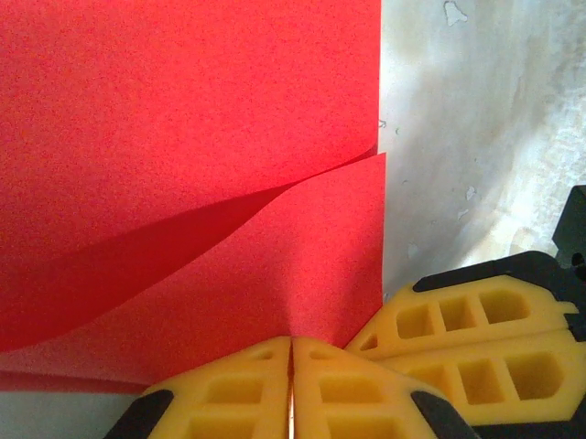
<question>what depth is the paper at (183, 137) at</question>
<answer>The paper at (183, 137) sits about 6.2 cm away.</answer>
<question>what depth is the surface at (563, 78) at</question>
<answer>The surface at (563, 78) sits about 21.1 cm away.</answer>
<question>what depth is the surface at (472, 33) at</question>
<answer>The surface at (472, 33) sits about 12.5 cm away.</answer>
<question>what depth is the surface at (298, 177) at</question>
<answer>The surface at (298, 177) sits about 8.2 cm away.</answer>
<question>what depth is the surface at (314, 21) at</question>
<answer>The surface at (314, 21) sits about 7.5 cm away.</answer>
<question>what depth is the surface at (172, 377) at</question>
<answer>The surface at (172, 377) sits about 6.9 cm away.</answer>
